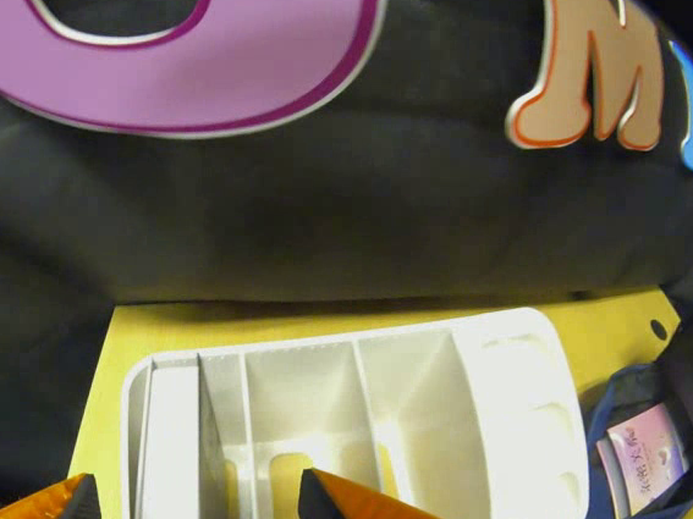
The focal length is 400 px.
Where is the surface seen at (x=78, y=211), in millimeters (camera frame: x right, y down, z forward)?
(-214, -52, 265)

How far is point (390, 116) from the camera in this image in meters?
0.27

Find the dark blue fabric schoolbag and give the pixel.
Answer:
(648, 513)

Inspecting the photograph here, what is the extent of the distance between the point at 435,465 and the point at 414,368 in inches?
4.02

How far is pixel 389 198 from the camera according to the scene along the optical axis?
33.9cm

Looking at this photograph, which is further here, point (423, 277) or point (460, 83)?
point (423, 277)

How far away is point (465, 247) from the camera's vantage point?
418 millimetres

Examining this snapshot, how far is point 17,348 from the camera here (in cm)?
31.4

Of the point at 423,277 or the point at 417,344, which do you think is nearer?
the point at 417,344

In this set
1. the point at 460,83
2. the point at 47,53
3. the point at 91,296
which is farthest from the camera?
the point at 91,296

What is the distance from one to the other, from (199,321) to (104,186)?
0.931 feet

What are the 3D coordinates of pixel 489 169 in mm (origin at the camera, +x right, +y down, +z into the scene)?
(135, -92, 332)

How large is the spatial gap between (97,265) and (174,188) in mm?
138

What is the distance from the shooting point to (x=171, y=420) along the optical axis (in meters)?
0.17

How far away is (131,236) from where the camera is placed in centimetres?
30.6

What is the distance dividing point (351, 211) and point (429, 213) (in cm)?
7.7

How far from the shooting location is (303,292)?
1.419 ft

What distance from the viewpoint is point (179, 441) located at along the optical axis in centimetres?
16.3

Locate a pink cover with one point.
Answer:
(648, 451)
